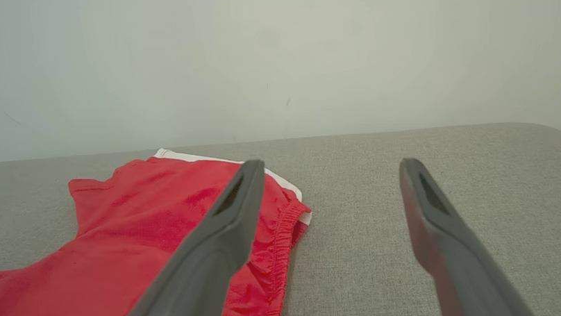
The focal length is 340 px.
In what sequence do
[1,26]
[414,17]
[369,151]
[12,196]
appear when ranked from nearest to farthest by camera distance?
[369,151]
[12,196]
[414,17]
[1,26]

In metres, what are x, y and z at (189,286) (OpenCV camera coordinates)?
(-0.017, 0.025, 0.071)

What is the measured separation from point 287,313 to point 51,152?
2.379 feet

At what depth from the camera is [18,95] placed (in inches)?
28.72

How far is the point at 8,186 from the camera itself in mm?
507

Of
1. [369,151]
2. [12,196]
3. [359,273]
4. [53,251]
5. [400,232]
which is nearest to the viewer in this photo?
[359,273]

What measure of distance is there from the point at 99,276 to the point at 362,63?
47.4cm

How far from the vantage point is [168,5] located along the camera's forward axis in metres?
0.586

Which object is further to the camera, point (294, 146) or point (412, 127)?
point (412, 127)

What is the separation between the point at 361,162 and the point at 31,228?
0.362 metres

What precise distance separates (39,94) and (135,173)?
1.391ft

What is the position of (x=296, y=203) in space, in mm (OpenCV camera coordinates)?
(15, 40, 307)

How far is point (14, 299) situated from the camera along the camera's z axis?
1.022ft

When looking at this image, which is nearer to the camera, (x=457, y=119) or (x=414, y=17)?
(x=414, y=17)

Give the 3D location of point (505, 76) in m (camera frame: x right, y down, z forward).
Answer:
(0.402, -0.146, 0.544)

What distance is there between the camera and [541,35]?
498mm

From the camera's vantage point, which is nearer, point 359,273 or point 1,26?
point 359,273

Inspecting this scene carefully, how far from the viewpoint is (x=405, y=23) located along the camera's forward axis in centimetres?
53.1

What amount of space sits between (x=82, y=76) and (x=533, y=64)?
0.827 metres

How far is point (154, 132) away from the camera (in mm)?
722

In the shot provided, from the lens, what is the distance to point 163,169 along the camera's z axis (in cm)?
45.1

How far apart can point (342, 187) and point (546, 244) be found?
0.647 ft

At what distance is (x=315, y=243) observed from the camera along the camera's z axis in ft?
1.005
